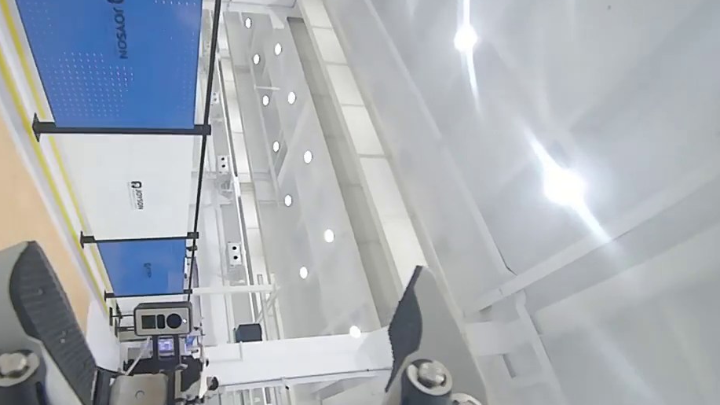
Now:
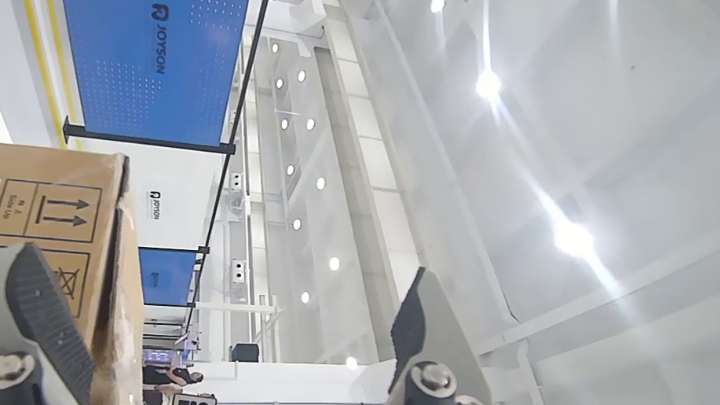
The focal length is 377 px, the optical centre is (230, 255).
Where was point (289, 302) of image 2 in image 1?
[287, 278]
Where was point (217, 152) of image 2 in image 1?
[193, 134]
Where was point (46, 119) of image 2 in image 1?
[13, 119]
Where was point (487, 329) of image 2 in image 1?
[484, 284]
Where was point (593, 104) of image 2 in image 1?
[573, 47]
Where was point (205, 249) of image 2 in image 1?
[194, 234]
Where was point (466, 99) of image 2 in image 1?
[445, 56]
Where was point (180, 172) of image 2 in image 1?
[159, 159]
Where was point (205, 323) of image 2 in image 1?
[207, 308]
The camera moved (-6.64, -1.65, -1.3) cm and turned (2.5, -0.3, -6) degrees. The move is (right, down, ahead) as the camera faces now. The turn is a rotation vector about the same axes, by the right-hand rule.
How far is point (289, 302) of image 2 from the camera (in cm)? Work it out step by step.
Same point in image 1: (287, 278)
Lens distortion: small
Without the rotation = (287, 278) rotated by (-2.5, 0.3, 6) degrees = (286, 301)
Parallax in x = 286 - 289 = -3 px, too small to triangulate
Depth by eye ~ 730.8 cm
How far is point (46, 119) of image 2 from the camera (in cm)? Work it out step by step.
Same point in image 1: (13, 119)
Lens distortion: small
Without the rotation = (13, 119) rotated by (-2.5, 0.3, 6) degrees = (33, 116)
Parallax in x = 33 - 46 = -13 px
Pixels from centre = 33 - 230 = -197 px
Depth = (focal length * move right - pixels from centre * move ahead) / parallax = (377 * (-6.64) - (-197) * (-1.3)) / (-13) = (-2503.28 - 256.1) / (-13) = -2759.38 / (-13) = 212.3 cm
